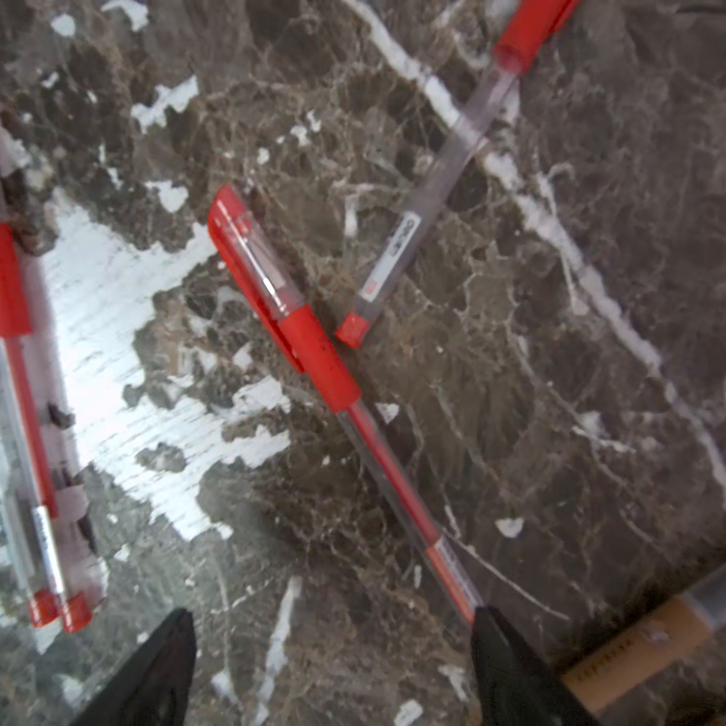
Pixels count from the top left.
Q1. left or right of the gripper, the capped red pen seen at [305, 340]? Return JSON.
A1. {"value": "left"}

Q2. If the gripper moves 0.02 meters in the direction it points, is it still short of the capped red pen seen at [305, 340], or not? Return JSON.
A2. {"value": true}

